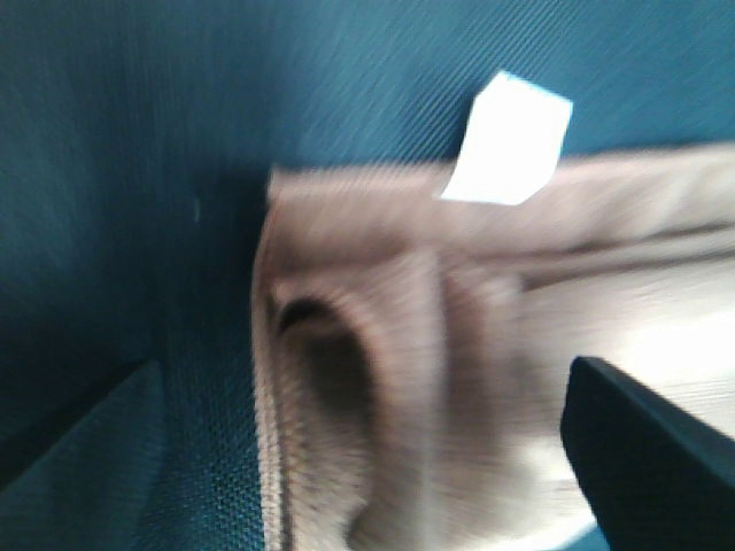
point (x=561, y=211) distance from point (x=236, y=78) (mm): 98
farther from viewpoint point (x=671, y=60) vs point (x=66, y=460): point (x=671, y=60)
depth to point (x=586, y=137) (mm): 168
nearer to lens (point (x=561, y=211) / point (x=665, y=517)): point (x=665, y=517)
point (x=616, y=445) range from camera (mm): 100
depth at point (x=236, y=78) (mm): 129
